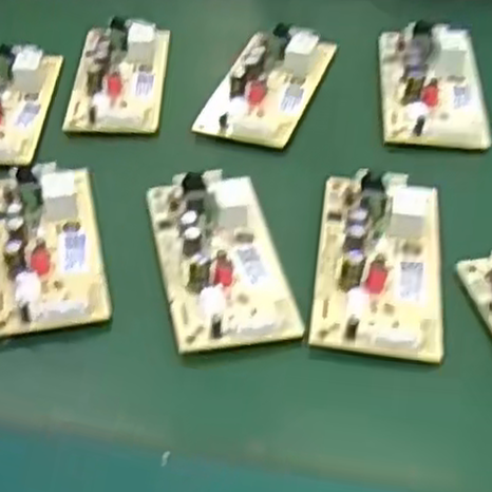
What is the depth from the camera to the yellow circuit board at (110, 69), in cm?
50.4
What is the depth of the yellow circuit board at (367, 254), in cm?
37.4
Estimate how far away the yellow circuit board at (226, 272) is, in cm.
38.4
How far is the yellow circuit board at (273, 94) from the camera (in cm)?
48.6
